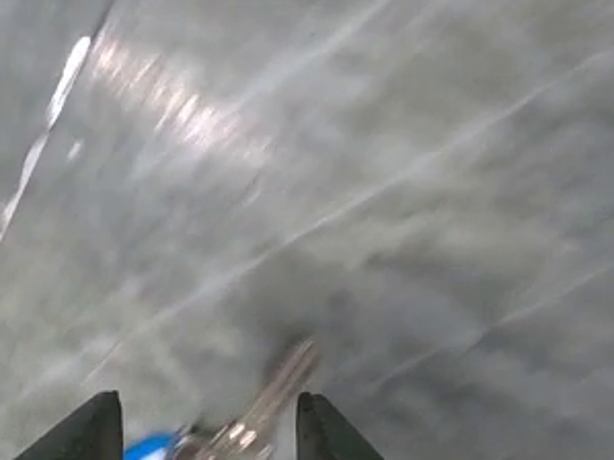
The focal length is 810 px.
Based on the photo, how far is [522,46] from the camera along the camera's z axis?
0.148 meters

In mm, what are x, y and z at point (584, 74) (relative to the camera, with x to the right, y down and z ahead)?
(47, -26, 147)

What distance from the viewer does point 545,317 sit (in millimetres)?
160

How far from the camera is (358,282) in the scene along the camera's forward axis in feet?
0.546

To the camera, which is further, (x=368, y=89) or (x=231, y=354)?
(x=231, y=354)

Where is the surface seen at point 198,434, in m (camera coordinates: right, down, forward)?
(-0.025, 0.048, 0.184)

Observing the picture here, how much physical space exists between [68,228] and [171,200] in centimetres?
2.6

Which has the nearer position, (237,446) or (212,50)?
(212,50)

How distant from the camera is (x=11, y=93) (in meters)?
0.171

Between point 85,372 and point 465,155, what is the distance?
0.100 meters

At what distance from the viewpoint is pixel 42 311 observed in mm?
185

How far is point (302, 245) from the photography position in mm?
167

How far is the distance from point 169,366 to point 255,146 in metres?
0.055

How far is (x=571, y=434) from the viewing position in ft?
0.542

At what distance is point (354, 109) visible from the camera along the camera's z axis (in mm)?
157

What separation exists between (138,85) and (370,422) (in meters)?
0.086

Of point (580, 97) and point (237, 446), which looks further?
point (237, 446)

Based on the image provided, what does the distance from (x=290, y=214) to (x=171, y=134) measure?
0.096 feet

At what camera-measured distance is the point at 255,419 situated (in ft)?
0.590

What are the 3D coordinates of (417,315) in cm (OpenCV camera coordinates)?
(2.2, 1.7, 16.6)
